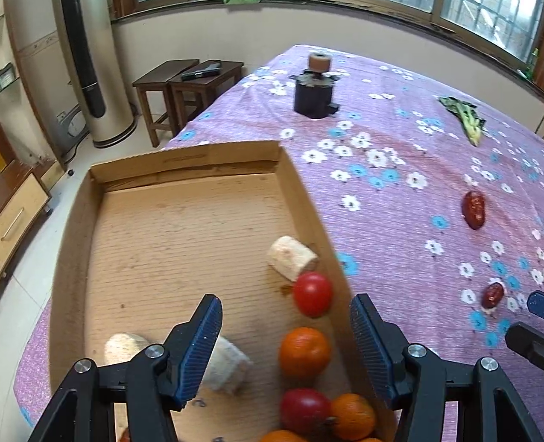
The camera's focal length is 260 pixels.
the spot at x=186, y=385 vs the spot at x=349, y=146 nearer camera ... The spot at x=186, y=385.
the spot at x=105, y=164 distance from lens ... 8.6 inches.
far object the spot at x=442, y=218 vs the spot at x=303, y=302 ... The spot at x=442, y=218.
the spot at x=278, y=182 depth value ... 10.8 inches.
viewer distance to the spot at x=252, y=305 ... 7.4 inches.
